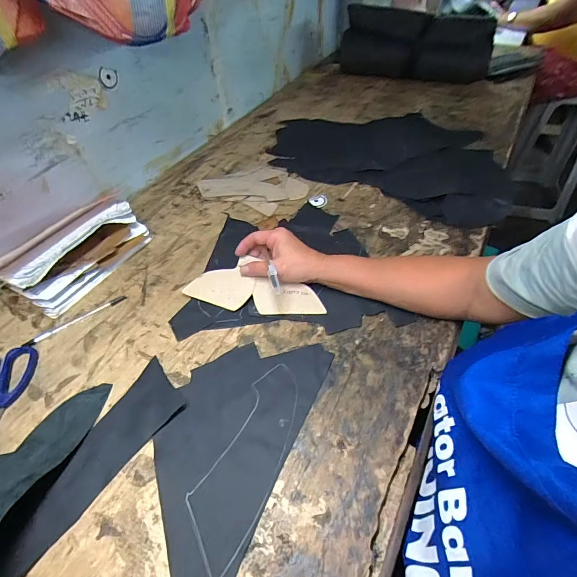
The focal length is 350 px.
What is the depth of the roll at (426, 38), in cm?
95.8
